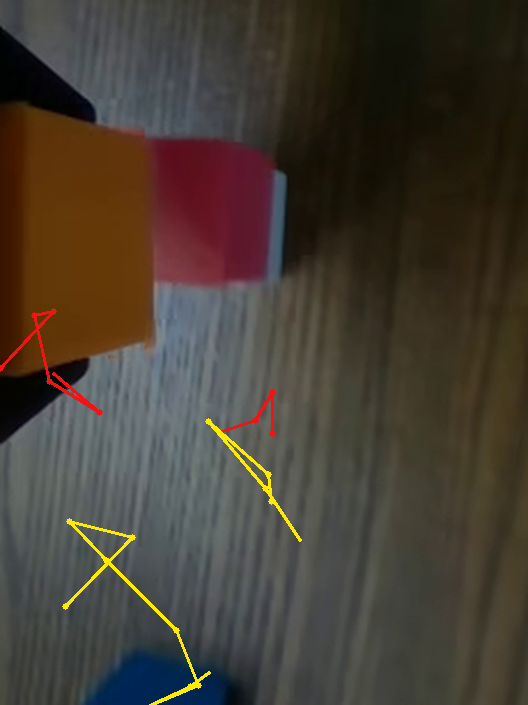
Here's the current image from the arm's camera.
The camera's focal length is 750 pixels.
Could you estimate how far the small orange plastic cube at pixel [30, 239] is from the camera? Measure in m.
The small orange plastic cube at pixel [30, 239] has a depth from the camera of 0.073 metres.
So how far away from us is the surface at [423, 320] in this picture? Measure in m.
Relative to the camera, the surface at [423, 320] sits at a depth of 0.171 metres.
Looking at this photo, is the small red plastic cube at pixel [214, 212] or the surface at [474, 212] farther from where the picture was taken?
Of the pair the small red plastic cube at pixel [214, 212] and the surface at [474, 212], the one farther out is the surface at [474, 212].
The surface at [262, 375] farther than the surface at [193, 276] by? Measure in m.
Compared with the surface at [193, 276], the surface at [262, 375] is farther from the lens by 0.053 metres.
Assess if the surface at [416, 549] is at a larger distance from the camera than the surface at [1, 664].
no
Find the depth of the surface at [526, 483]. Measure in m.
The surface at [526, 483] appears at a camera distance of 0.170 metres.
